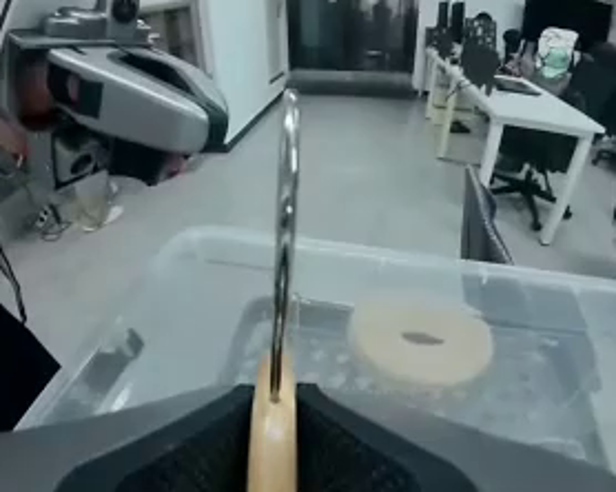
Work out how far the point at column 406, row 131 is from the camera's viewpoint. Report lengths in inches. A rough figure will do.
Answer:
133 inches
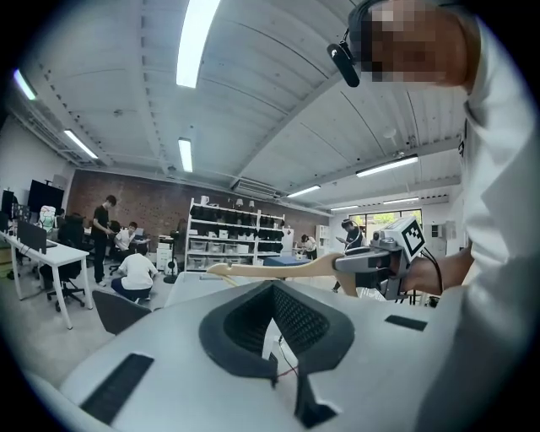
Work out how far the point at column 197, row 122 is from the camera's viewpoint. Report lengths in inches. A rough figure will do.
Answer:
65 inches
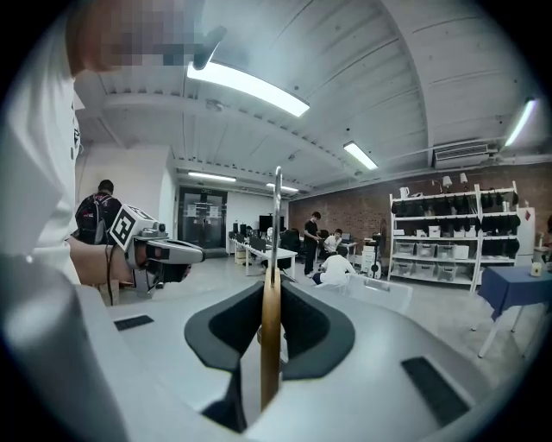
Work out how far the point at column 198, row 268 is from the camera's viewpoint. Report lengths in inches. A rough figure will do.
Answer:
129 inches
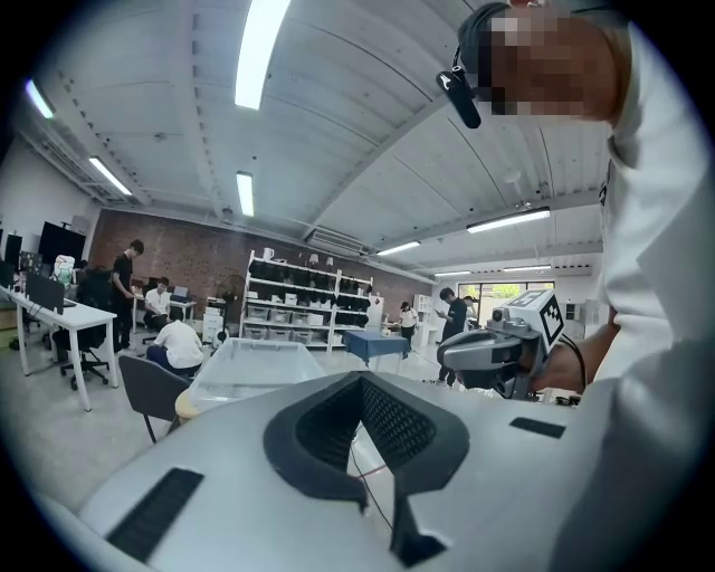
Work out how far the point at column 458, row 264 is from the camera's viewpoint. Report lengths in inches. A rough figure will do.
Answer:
178 inches
